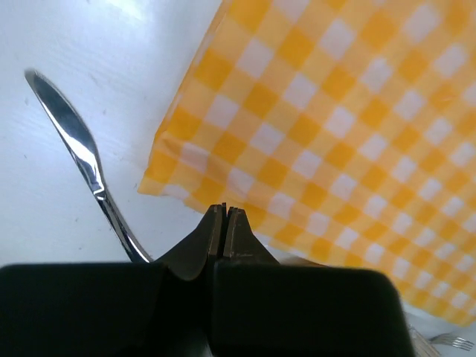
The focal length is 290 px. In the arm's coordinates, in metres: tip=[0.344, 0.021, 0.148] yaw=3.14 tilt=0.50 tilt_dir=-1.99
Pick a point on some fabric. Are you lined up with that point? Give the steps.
Fabric: at (321, 117)
Where the gripper would land: (202, 143)
Offset right in the picture: about 0.112 m
Offset up in the picture: about 0.018 m
Picture right, in the arm's axes = (cos(yaw), sin(yaw)) = (cos(3.14), sin(3.14)) = (-1.000, 0.002)
Picture up, in the arm's axes = (-sin(yaw), cos(yaw)) = (-0.002, -1.000)
Move = offset right * picture right + offset up * picture up = 0.112 * (-1.000, 0.002) + 0.018 * (-0.002, -1.000) = (-0.112, -0.018) m
Target = tip + move = (0.344, 0.021) + (-0.112, -0.018) = (0.232, 0.003) m
Length of the move = sqrt((-0.112)^2 + (-0.018)^2) = 0.113 m
Lined up (within 0.02 m)? 0.113 >= 0.02, so no
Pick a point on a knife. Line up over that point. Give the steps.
Knife: at (75, 134)
Where the gripper would land: (202, 143)
Offset right in the picture: about -0.106 m
Offset up in the picture: about 0.012 m
Picture right, in the arm's axes = (cos(yaw), sin(yaw)) = (cos(3.14), sin(3.14)) = (-1.000, 0.002)
Picture up, in the arm's axes = (-sin(yaw), cos(yaw)) = (-0.002, -1.000)
Move = offset right * picture right + offset up * picture up = -0.106 * (-1.000, 0.002) + 0.012 * (-0.002, -1.000) = (0.106, -0.012) m
Target = tip + move = (0.344, 0.021) + (0.106, -0.012) = (0.450, 0.009) m
Length of the move = sqrt(0.106^2 + (-0.012)^2) = 0.107 m
Lined up to begin with (within 0.02 m)? 0.107 >= 0.02, so no
